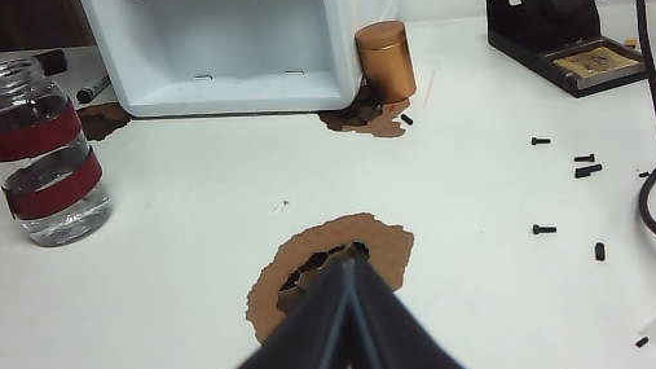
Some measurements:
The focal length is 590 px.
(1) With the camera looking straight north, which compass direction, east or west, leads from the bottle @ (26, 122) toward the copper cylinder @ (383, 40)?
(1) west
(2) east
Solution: (2)
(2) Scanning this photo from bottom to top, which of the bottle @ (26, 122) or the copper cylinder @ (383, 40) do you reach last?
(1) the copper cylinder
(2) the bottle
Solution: (1)
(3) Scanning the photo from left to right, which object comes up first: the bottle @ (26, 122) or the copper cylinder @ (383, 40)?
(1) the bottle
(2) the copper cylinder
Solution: (1)
